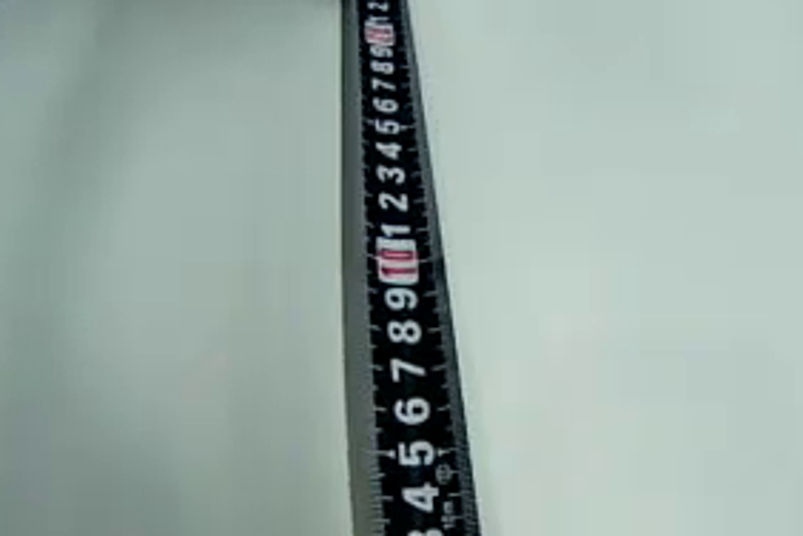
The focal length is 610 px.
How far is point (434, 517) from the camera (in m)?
0.12
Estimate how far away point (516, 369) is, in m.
0.16
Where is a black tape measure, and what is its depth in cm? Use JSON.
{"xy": [408, 426], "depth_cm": 13.5}
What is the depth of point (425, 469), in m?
0.13
